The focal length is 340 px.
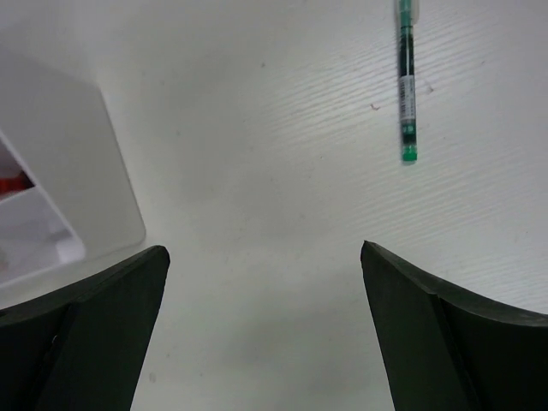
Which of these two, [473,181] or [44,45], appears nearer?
[473,181]

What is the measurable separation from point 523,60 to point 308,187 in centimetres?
16.7

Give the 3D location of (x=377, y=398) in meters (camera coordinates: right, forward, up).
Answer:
(0.077, 0.255, -0.145)

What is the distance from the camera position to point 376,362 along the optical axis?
0.254 meters

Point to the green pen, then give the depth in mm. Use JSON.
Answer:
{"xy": [408, 86], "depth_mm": 233}

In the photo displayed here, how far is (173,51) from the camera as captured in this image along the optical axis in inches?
10.70

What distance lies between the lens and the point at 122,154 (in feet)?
0.938

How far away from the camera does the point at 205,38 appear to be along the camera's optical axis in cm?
26.6

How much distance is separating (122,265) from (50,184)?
0.125 m

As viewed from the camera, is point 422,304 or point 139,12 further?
point 139,12

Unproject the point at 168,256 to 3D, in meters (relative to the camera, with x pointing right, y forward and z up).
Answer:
(-0.049, 0.154, -0.022)

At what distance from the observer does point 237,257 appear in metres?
0.271

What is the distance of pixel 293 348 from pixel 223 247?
9.8cm

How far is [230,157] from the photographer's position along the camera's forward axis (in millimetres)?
267

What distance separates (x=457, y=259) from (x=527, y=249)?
45 mm

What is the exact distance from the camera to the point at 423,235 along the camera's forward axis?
24.3 centimetres

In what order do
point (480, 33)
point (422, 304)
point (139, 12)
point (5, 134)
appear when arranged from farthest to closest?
point (139, 12) → point (480, 33) → point (5, 134) → point (422, 304)

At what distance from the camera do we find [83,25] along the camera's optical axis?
0.940 ft

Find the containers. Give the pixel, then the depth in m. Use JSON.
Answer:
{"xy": [86, 171], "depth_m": 0.236}
